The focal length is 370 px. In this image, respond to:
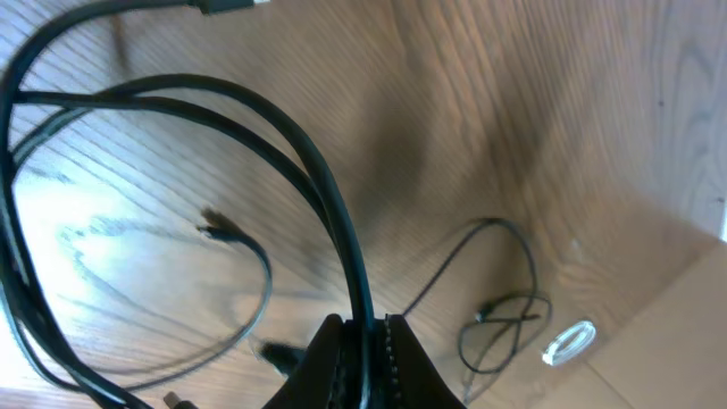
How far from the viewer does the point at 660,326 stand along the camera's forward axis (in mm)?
831

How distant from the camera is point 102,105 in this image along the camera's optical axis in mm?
177

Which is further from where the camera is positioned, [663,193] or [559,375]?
[559,375]

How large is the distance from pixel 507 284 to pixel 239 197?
37.8 centimetres

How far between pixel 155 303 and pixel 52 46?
0.173 meters

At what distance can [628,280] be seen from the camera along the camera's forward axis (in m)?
0.703

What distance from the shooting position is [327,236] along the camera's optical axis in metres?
0.301

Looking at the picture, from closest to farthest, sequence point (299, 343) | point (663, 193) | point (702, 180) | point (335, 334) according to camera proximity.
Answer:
point (335, 334) < point (299, 343) < point (663, 193) < point (702, 180)

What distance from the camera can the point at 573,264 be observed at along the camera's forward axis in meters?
0.545

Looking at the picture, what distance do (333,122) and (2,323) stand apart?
0.238 m

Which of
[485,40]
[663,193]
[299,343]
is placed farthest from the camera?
[663,193]

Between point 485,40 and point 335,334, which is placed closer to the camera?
point 335,334

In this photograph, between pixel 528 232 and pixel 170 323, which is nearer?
pixel 170 323

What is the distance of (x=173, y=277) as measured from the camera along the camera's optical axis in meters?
0.258

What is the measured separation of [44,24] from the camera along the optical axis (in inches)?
6.32

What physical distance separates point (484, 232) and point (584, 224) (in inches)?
7.53

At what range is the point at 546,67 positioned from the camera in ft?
1.009

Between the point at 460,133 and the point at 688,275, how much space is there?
0.885 meters

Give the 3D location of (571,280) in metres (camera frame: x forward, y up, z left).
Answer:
(0.578, -0.118, -0.325)

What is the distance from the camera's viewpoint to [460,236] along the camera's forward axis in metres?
0.381

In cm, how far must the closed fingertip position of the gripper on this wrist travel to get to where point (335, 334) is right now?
1.8

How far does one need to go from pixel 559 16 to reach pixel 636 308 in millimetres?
820

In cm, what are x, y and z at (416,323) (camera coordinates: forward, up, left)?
(43.6, -13.9, -5.9)

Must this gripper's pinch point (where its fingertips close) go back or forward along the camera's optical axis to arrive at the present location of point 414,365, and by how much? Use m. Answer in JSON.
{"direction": "back", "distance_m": 0.028}

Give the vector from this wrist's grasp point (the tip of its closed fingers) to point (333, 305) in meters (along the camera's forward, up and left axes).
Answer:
(0.256, -0.061, 0.030)

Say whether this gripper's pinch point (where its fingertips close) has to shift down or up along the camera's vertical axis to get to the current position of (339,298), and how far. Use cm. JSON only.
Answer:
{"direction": "down", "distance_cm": 5.4}

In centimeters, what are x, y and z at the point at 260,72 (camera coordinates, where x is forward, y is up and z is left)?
(21.0, 7.6, 6.0)
